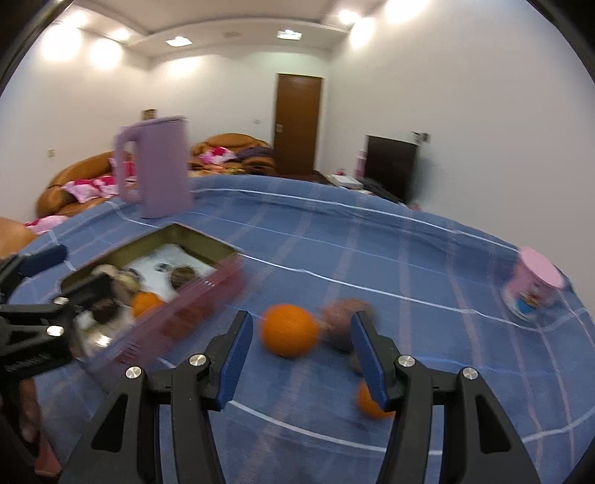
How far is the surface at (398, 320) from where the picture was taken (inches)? 8.8
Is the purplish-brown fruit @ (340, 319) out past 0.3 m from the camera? No
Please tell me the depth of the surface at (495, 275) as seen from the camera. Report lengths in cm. 29.4
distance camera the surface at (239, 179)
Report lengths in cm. 47.8
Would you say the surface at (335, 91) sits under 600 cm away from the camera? Yes
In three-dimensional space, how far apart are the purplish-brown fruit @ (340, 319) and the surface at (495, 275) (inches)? 13.3
